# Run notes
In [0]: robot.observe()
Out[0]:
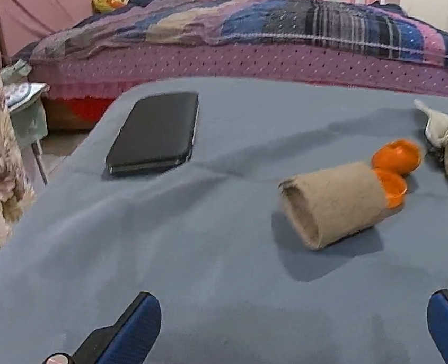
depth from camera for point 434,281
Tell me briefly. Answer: Roughly 0.161 meters from the viewpoint.
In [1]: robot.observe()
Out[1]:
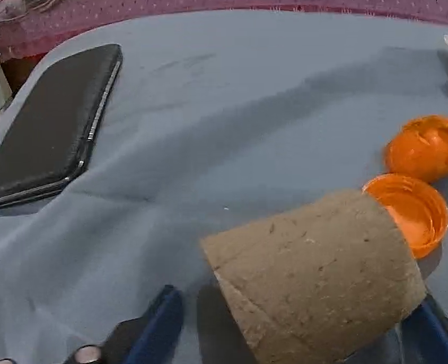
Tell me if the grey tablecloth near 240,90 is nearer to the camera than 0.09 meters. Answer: no
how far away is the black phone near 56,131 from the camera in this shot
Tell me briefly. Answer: Maybe 0.187 meters.
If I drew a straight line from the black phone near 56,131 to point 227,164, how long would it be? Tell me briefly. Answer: Close to 0.114 meters.
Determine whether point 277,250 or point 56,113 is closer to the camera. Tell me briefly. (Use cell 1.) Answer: Point 277,250.
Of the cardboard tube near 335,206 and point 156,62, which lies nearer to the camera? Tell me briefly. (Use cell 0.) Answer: Going with the cardboard tube near 335,206.
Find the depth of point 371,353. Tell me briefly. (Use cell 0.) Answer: It's roughly 0.133 meters from the lens.
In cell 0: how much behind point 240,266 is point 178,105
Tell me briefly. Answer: 0.179 meters behind.
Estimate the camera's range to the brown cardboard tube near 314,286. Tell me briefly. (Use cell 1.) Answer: About 0.078 meters from the camera.
